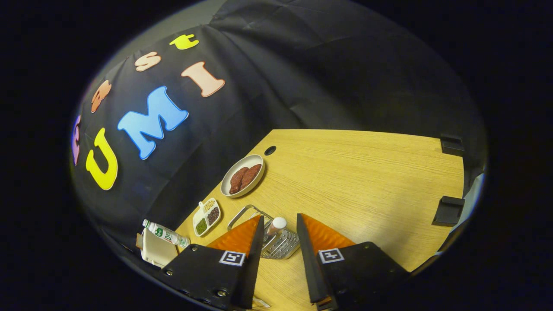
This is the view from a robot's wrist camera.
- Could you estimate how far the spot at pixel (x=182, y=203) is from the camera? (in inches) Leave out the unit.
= 23
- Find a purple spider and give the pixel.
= not found
